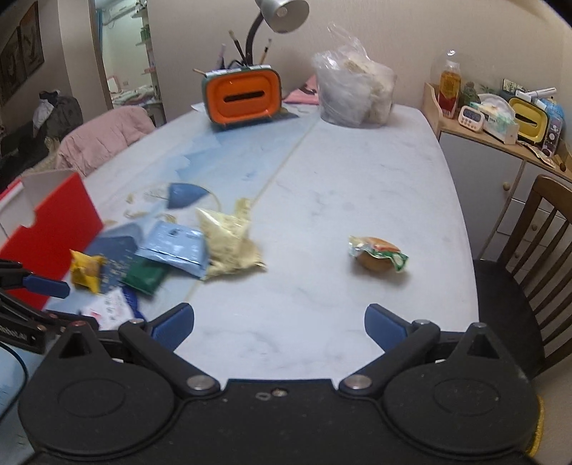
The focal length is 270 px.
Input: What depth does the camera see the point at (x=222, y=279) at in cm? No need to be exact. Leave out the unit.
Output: 28
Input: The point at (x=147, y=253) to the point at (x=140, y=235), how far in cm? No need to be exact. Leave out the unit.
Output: 9
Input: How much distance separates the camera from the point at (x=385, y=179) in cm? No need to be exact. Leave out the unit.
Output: 41
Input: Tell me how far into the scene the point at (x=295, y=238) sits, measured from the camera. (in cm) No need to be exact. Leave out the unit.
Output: 32
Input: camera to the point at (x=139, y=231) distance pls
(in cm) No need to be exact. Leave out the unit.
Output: 35
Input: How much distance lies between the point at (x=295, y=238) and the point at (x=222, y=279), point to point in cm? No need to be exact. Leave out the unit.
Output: 10
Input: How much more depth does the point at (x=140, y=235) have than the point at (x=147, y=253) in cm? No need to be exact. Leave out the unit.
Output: 7
